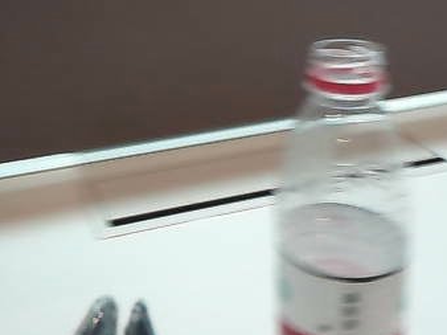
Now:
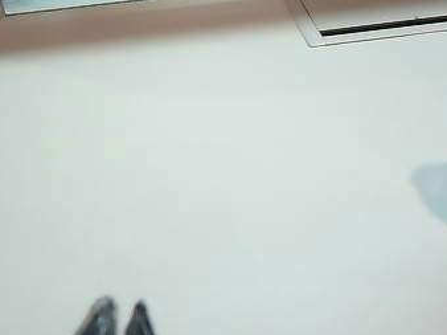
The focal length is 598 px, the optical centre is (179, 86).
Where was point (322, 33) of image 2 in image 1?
[109, 223]
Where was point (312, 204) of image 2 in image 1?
out of view
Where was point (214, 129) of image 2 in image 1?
out of view
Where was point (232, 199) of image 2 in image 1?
out of view
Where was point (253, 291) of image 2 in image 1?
out of view
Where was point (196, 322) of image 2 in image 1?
out of view
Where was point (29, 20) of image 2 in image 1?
out of view
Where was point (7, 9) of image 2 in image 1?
out of view
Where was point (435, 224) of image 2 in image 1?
out of view
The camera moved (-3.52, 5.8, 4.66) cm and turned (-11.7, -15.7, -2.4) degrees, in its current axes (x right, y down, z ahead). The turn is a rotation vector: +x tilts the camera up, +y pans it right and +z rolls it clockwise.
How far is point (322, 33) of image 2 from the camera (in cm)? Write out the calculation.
Same point in image 1: (109, 223)
Lens distortion: small
With the camera's turn undone = (109, 223) rotated by (11.7, 15.7, 2.4) degrees = (271, 99)
Shift in y = 99 − 33 = 66 px
Pixels from centre = 99 − 86 = 13 px
Depth = (focal length × move down − pixels from centre × move ahead) / shift = (598 × 5.8 − 13 × 4.66) / 66 = (3468.4 − 60.58) / 66 = 3407.82 / 66 = 51.6 cm
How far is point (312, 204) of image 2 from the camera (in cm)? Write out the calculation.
Same point in image 1: out of view, so can't triangulate
Estimated depth ≈ 33.9 cm
